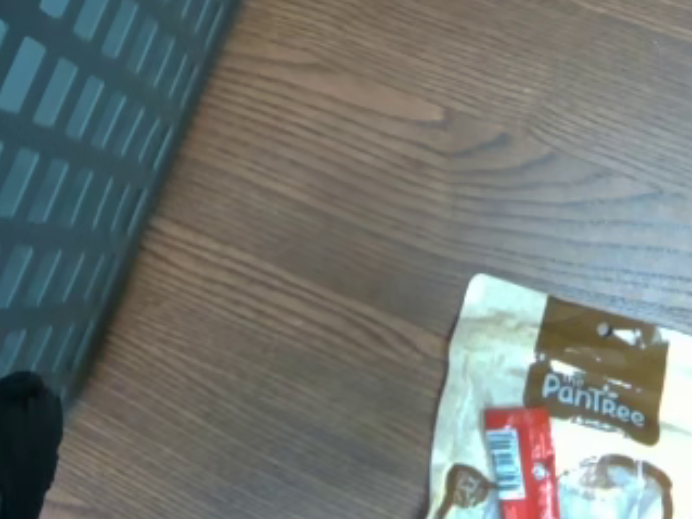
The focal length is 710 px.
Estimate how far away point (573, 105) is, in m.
0.41
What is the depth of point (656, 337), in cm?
38.6
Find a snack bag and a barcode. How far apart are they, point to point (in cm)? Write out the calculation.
Snack bag: pixel (593, 400), depth ≈ 36.4 cm
Barcode: pixel (500, 437), depth ≈ 36.1 cm
Difference across the image ≈ 5.2 cm
Depth difference = 36.4 − 36.1 = 0.3 cm
Total distance = √(difference across the image² + depth difference²) = √(5.2² + 0.3²) = 5.2 cm
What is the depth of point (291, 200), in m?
0.42
